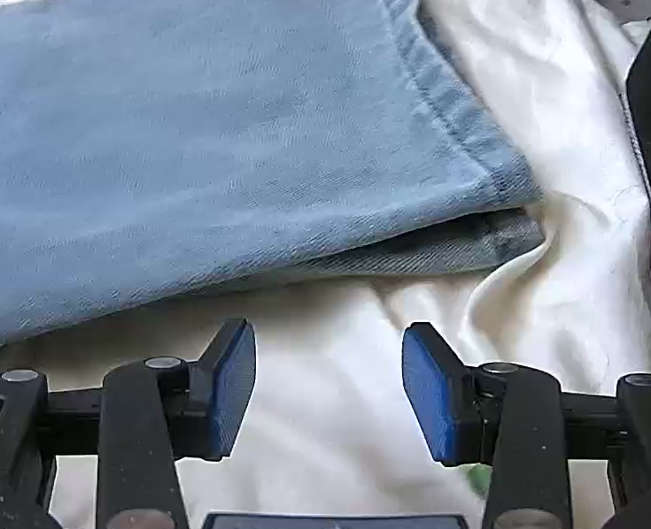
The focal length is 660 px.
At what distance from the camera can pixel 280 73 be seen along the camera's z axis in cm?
29.7

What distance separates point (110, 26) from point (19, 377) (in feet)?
0.935

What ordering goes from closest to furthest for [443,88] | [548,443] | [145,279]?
[548,443], [145,279], [443,88]

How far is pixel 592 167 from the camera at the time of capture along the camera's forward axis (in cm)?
26.0

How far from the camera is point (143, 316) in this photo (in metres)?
0.232

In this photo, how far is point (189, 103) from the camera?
288 mm

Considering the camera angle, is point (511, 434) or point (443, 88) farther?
point (443, 88)

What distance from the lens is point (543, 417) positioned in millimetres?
81

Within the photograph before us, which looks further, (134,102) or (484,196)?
(134,102)

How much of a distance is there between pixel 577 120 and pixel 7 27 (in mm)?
311

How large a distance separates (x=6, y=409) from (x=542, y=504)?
67 millimetres

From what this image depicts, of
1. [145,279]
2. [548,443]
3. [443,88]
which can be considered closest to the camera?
[548,443]

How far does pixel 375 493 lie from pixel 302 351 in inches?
2.26

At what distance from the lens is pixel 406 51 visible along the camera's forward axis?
290 mm

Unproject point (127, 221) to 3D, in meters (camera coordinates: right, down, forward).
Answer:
(-0.077, -0.016, 0.247)

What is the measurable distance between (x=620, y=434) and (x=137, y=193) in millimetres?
217

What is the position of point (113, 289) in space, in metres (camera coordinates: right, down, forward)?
(-0.075, 0.010, 0.224)

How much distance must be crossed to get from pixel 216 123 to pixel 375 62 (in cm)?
8.1

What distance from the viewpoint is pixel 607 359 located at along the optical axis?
0.216 m

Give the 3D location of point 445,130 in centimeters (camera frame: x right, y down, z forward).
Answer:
(4.9, -5.4, 25.9)

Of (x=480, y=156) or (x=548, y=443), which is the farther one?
(x=480, y=156)

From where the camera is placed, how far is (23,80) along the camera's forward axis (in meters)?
0.302

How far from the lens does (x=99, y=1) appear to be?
0.336 metres
